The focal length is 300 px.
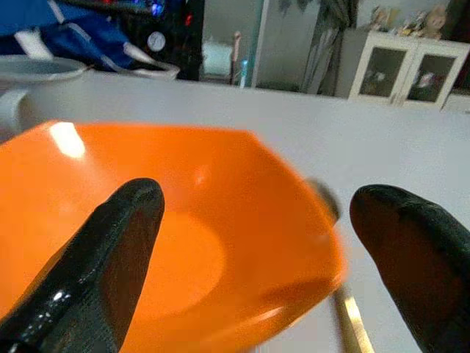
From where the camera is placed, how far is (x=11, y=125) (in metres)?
0.231

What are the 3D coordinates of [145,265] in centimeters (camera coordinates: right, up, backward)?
(-2.6, -2.7, -8.8)

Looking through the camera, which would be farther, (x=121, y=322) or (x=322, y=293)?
(x=322, y=293)

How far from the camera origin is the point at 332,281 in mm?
116

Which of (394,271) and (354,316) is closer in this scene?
(394,271)

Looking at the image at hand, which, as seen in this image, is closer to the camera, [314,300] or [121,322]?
[121,322]

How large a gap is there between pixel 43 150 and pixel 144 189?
0.140m

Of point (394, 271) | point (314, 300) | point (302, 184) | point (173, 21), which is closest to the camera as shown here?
point (394, 271)

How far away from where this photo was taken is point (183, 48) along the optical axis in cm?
90.9

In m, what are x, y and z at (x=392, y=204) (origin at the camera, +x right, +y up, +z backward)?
(0.043, -0.008, -0.082)

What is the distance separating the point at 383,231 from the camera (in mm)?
86

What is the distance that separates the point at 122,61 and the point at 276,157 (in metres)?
0.687

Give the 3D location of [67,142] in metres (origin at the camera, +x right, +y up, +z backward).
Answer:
(-0.113, 0.022, -0.201)

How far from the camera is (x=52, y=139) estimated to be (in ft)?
0.639

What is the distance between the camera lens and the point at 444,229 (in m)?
0.067

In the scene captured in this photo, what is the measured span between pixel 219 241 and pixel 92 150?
109 mm

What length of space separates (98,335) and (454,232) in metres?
0.079

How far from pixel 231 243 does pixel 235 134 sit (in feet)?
0.275

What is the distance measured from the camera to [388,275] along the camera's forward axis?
0.086 meters

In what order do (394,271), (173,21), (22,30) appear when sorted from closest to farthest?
(394,271) → (22,30) → (173,21)

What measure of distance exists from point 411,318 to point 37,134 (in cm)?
21.6

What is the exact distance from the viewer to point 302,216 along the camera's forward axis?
170 mm

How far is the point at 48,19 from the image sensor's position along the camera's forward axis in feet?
2.143
